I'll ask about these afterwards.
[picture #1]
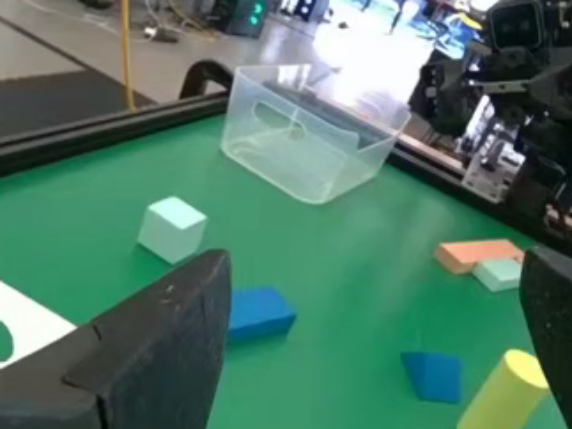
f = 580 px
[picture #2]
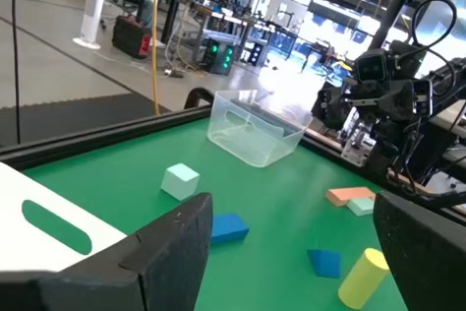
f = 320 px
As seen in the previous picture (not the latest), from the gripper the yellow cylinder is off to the right.
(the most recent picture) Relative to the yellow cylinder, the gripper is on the left.
